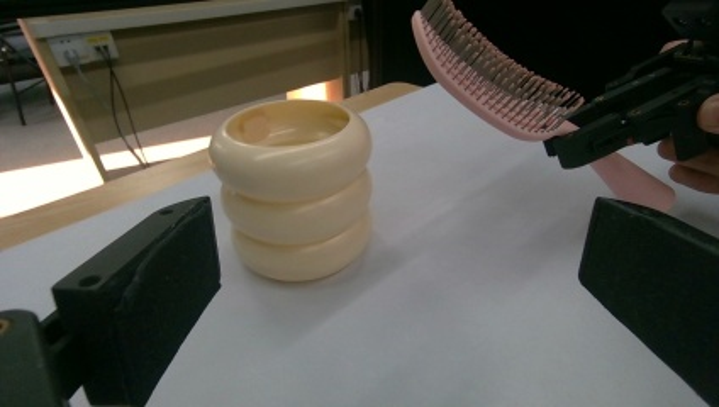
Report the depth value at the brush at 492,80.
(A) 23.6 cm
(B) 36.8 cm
A
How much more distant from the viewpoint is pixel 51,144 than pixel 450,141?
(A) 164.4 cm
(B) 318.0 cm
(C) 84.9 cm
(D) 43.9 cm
A
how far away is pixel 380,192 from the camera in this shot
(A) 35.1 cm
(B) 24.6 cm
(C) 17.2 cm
A
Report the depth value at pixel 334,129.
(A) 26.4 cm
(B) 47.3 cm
A
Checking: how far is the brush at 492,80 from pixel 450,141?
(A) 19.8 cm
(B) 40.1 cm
A
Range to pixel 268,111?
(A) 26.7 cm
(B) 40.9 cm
A
